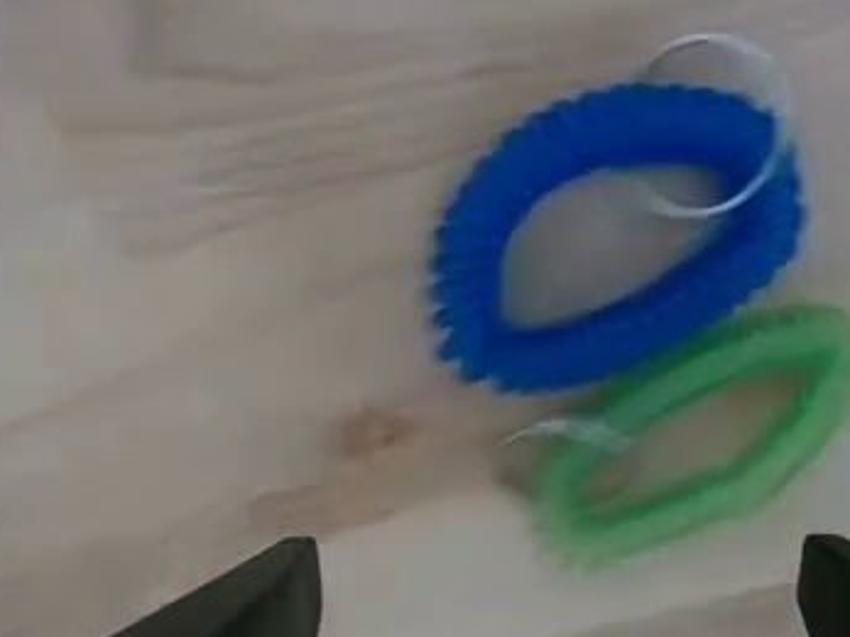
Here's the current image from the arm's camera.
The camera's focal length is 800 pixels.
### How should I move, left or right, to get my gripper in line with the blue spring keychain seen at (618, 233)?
Right

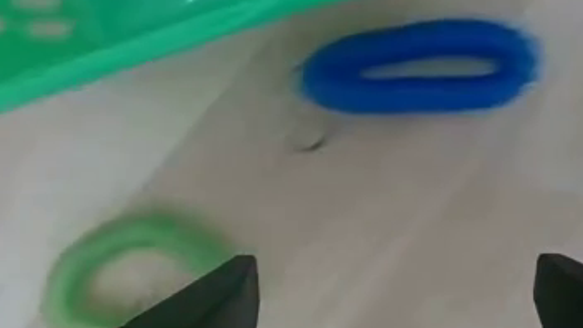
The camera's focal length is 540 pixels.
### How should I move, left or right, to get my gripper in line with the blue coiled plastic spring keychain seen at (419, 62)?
Right

